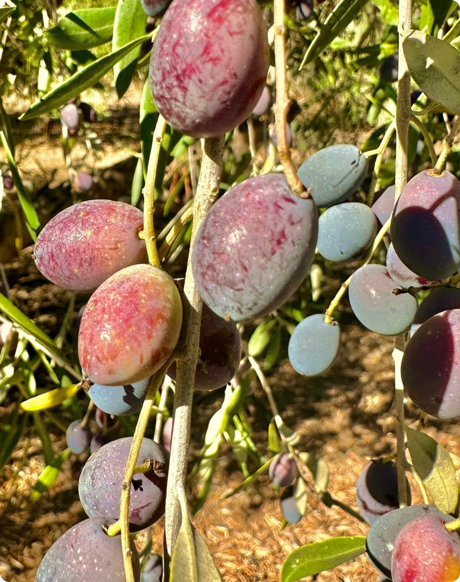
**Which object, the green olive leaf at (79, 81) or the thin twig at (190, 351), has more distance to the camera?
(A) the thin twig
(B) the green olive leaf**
B

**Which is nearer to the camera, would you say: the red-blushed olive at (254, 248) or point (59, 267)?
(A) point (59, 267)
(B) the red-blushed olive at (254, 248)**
B

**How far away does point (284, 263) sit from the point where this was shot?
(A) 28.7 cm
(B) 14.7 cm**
B

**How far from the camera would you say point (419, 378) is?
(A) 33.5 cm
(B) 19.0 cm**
B

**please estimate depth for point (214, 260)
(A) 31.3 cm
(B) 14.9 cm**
B

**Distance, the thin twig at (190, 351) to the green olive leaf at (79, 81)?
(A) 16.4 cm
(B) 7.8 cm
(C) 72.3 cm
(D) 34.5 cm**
B

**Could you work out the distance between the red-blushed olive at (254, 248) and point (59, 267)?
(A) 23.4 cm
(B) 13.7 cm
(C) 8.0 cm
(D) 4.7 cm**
D

